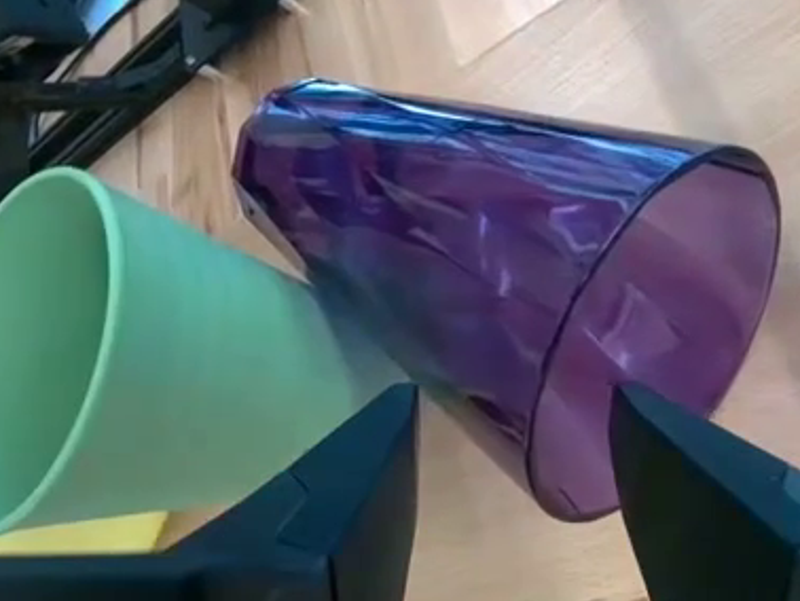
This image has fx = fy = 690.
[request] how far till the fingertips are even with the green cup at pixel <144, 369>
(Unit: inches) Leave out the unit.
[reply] 1.3
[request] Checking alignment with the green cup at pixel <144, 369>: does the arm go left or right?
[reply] left
